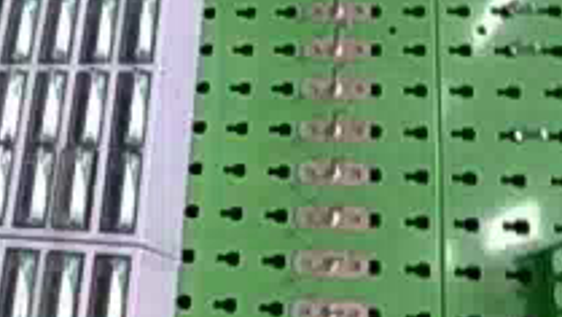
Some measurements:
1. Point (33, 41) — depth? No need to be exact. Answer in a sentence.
Relative to the camera, point (33, 41) sits at a depth of 55 centimeters.
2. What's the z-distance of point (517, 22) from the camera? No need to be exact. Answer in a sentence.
The distance between the lens and point (517, 22) is 69 centimeters.
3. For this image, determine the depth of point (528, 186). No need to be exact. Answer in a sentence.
Along the camera's viewing axis, point (528, 186) is 64 centimeters out.
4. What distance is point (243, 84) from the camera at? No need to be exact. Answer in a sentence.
The z-distance from the camera to point (243, 84) is 69 centimeters.
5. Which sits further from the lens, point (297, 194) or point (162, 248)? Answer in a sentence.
Checking point (162, 248) against point (297, 194), the farther from the camera turns out to be point (297, 194).
